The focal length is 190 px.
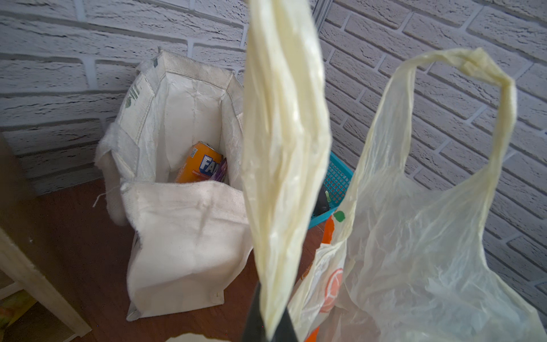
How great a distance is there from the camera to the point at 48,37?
264mm

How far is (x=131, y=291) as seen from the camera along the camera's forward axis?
0.207 metres

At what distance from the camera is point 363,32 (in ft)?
1.871

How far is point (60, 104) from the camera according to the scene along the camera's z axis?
0.312m

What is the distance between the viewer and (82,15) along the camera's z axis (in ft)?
0.899

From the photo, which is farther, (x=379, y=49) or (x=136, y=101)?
(x=379, y=49)

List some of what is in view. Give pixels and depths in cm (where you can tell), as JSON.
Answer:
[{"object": "orange soda can", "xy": [200, 163], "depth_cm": 38.5}, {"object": "shiny purple snack packet", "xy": [220, 174]}]

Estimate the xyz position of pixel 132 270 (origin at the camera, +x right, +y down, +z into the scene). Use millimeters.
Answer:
(-130, 82, 183)

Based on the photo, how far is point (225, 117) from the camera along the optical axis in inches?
13.23

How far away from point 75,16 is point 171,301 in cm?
40.6

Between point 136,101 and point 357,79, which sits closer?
point 136,101

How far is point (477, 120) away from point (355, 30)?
398 mm

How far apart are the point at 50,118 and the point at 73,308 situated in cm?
29.0

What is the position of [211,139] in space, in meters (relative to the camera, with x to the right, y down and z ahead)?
(-0.126, -0.079, 0.421)

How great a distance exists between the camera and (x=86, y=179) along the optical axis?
0.405m

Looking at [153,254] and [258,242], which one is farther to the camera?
[153,254]

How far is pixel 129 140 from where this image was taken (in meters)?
0.184

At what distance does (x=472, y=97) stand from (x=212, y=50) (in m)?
0.644
